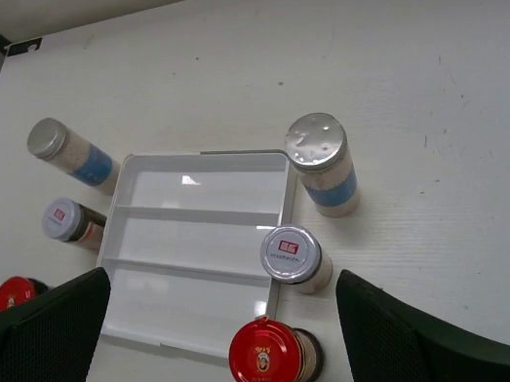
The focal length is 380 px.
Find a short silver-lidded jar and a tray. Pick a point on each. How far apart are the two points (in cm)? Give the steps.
Short silver-lidded jar: pixel (317, 144), depth ≈ 35.7 cm
Tray: pixel (191, 217), depth ≈ 56.0 cm
Offset across the image ≈ 15.4 cm
Depth offset = 56.0 − 35.7 = 20.3 cm
Distance = √(offset across the image² + depth offset²) = √(15.4² + 20.3²) = 25.5 cm
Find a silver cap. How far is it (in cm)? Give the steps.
Position in the image: (48, 134)
Edge pixels: (35, 155), (58, 120)
Size in pixels = √((58 − 35)² + (155 − 120)²) = 42 px
Actual size ≈ 5.7 cm
Depth = focal length × actual size / size in pixels = 380 × 5.7 / 42 = 51.6 cm
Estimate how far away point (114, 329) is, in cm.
55.7
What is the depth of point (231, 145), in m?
0.578
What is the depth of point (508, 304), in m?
0.386
